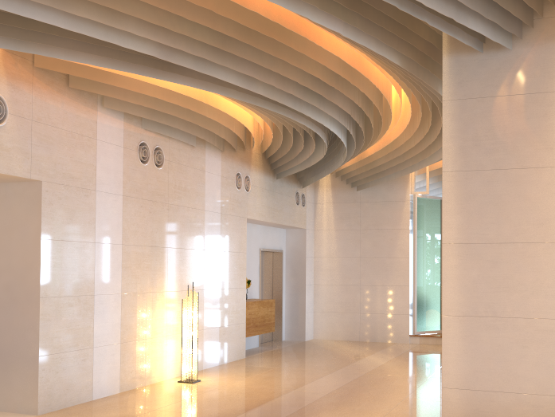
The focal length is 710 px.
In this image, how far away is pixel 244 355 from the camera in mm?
12946

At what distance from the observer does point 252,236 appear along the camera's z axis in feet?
48.4

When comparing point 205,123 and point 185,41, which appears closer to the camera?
point 185,41

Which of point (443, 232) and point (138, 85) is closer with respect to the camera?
point (443, 232)

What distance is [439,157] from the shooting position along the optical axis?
12.0 metres

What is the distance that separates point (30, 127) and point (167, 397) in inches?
146

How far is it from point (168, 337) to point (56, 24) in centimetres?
587

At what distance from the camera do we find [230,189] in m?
12.5

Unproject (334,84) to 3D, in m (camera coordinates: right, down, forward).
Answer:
(0.66, -1.43, 8.31)

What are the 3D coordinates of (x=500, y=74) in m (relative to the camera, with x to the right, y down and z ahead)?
(1.89, -1.13, 6.15)

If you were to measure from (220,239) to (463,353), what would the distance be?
21.8 ft

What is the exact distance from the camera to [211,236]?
38.7 feet

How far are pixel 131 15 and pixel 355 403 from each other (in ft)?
17.4

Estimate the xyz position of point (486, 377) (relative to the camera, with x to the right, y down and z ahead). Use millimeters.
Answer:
(1765, 1430, 5965)

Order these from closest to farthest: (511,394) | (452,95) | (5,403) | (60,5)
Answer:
(60,5), (511,394), (452,95), (5,403)

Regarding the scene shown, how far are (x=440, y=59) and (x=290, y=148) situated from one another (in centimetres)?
550

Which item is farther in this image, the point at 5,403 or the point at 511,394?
the point at 5,403

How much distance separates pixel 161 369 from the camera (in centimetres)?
1011

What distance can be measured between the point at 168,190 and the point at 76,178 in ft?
7.21

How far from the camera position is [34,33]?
6170 mm

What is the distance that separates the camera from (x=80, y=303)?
838 cm

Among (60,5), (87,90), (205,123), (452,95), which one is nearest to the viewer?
(60,5)

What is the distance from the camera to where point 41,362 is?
770 centimetres
